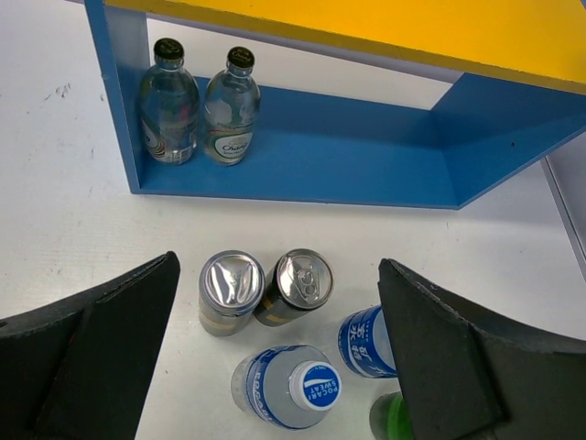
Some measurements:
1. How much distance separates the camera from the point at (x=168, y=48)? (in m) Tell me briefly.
The distance from the camera to the point at (x=168, y=48) is 0.34 m.
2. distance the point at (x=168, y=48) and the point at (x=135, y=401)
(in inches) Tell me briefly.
A string stretched from the point at (x=168, y=48) to the point at (x=135, y=401) would measure 13 in.
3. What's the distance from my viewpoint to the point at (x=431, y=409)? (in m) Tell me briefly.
Relative to the camera, the point at (x=431, y=409) sits at a depth of 0.09 m.
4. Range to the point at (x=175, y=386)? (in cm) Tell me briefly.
The camera is separated from the point at (x=175, y=386) by 39 cm.
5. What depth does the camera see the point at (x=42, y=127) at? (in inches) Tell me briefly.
The point at (x=42, y=127) has a depth from the camera of 18 in.
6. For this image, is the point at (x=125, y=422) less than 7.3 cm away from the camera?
no
